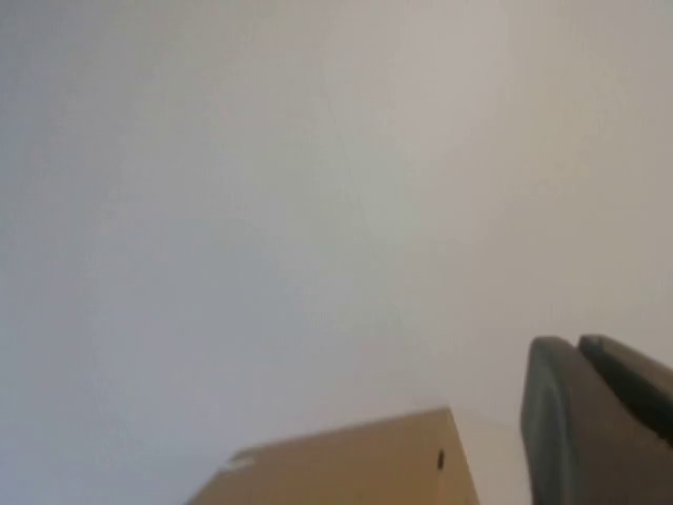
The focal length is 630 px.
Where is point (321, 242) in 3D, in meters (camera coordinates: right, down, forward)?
(-0.005, -0.012, 0.435)

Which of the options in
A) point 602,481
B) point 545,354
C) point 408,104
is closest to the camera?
point 602,481

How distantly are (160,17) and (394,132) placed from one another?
0.617 feet

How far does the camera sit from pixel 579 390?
91 mm

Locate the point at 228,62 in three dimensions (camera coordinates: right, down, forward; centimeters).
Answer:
(-6.9, -13.8, 44.5)

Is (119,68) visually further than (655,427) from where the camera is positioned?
Yes

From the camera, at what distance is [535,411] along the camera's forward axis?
112 mm

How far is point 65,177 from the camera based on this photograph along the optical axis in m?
0.475

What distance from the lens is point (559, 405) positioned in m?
0.093

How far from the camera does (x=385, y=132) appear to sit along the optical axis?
1.389 ft

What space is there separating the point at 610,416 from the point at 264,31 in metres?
0.405

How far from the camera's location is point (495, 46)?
0.409m

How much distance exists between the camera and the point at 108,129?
466 millimetres

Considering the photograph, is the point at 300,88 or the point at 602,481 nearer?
the point at 602,481

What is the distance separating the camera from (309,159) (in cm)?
43.5

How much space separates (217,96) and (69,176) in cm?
12.8

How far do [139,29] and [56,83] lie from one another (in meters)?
0.076

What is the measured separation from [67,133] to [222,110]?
12.2 cm

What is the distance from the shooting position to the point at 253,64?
0.441m

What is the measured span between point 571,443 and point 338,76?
379mm

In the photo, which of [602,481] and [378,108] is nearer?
[602,481]

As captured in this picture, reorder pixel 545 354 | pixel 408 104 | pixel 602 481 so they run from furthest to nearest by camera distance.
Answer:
1. pixel 408 104
2. pixel 545 354
3. pixel 602 481

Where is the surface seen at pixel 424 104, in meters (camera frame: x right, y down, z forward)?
(0.063, -0.102, 0.418)
